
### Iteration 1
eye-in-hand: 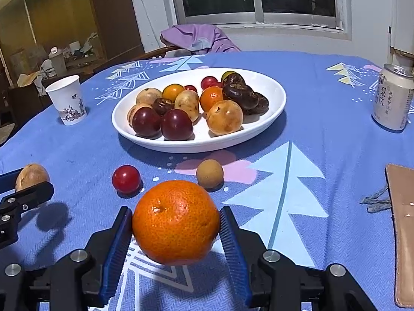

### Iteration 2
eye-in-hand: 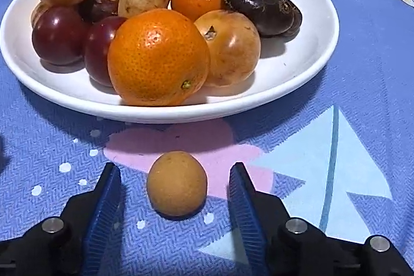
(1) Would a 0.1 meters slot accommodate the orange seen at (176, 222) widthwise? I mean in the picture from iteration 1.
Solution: Yes
